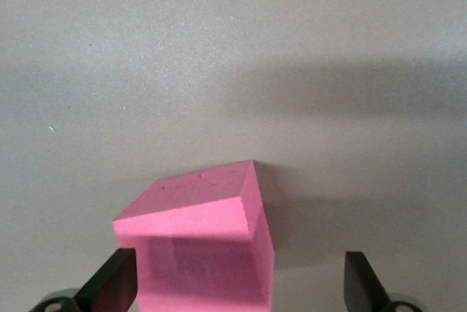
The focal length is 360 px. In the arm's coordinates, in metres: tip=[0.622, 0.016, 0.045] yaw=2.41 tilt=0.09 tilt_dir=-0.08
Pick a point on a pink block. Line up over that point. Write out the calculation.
Pink block: pixel (196, 228)
Where the gripper would land: (241, 269)
Gap right in the image ≈ -0.017 m
Gap up in the image ≈ 0.024 m
Image right, in the arm's axes = (cos(yaw), sin(yaw)) = (cos(2.41), sin(2.41)) = (-0.744, 0.668)
Image up, in the arm's axes = (-sin(yaw), cos(yaw)) = (-0.668, -0.744)
Move = gap right × image right + gap up × image up = -0.017 × (-0.744, 0.668) + 0.024 × (-0.668, -0.744) = (-0.003, -0.029) m
New position = tip + move = (0.622, 0.016) + (-0.003, -0.029) = (0.619, -0.013) m
Length of the move = √((-0.003)² + (-0.029)²) = 0.029 m
Lined up to begin with (within 0.02 m)? 0.029 ≥ 0.02, so no
